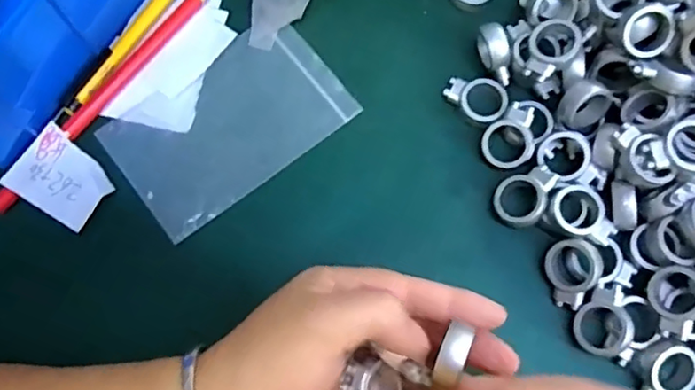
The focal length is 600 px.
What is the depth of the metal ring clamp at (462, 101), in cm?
33.1
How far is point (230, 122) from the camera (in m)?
0.33
